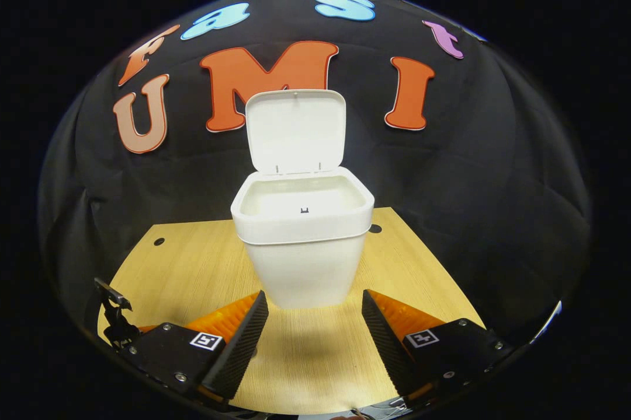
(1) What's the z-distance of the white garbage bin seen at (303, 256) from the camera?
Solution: Roughly 261 mm from the viewpoint.
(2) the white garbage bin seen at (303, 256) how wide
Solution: I'd estimate 198 mm.
